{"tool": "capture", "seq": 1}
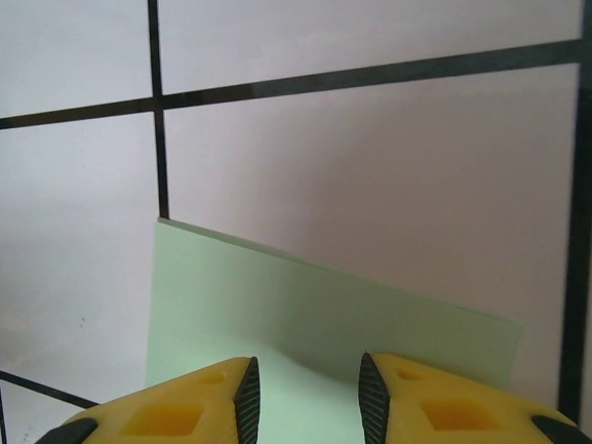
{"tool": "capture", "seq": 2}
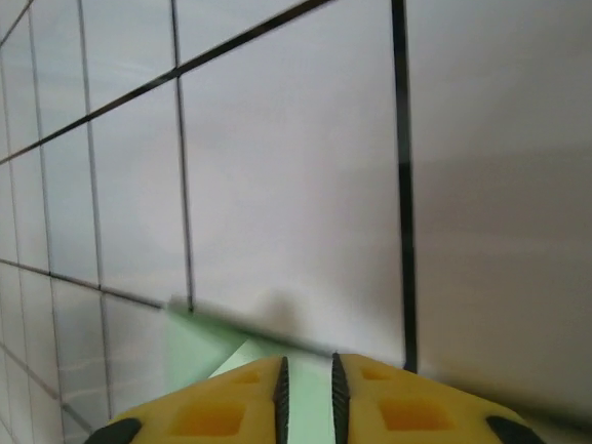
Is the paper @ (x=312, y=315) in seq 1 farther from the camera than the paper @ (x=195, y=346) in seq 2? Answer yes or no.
No.
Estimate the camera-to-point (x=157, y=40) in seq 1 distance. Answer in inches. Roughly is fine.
~4 inches.
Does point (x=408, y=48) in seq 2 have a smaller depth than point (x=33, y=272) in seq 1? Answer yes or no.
Yes.
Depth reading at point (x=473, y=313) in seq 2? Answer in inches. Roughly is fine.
~3 inches.
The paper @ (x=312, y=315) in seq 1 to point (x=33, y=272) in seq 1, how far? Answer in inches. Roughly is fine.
~4 inches.
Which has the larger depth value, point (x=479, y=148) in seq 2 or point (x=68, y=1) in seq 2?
Point (x=68, y=1) in seq 2.
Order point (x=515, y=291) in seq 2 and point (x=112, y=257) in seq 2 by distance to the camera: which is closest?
Point (x=515, y=291) in seq 2.
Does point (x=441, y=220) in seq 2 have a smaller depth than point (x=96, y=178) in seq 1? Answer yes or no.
Yes.
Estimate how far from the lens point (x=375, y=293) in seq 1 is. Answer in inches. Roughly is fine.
~4 inches.
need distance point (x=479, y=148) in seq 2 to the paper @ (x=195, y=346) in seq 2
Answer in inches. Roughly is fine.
~5 inches.
